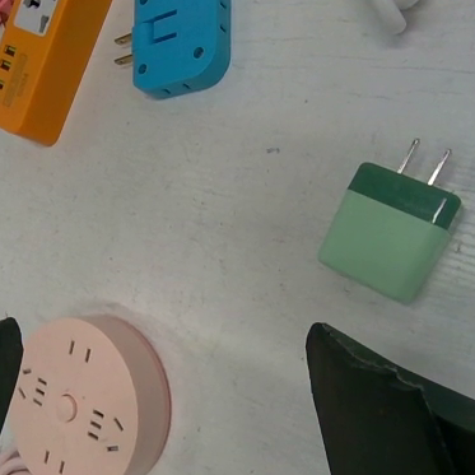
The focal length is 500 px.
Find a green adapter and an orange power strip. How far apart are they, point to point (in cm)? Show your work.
Green adapter: at (389, 236), depth ≈ 19.2 cm
Orange power strip: at (63, 3), depth ≈ 28.7 cm
Difference across the image ≈ 20.7 cm
Depth difference = 28.7 - 19.2 = 9.5 cm
Total distance = √(difference across the image² + depth difference²) = √(20.7² + 9.5²) = 22.8 cm
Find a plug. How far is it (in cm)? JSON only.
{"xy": [181, 29], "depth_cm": 26.1}
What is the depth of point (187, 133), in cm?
27.5
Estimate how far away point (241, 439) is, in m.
0.250
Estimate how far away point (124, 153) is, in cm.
29.9
